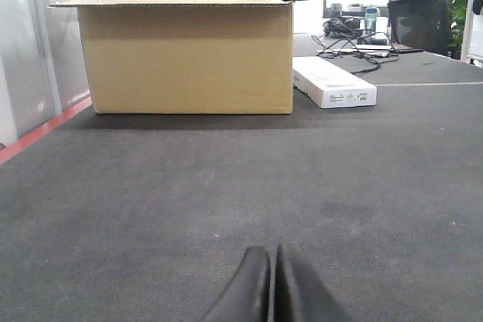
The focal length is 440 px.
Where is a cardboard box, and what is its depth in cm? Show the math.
Location: (163, 56)
Edges: (84, 55), (291, 57)
Size in pixels = √((291 - 84)² + (57 - 55)²) = 207 px
Real size ≈ 44.0 cm
Distance = focal length × real size / size in pixels = 440 × 44.0 / 207 = 93.5 cm
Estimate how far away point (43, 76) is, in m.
1.01
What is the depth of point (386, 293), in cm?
39.9
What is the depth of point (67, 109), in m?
1.12
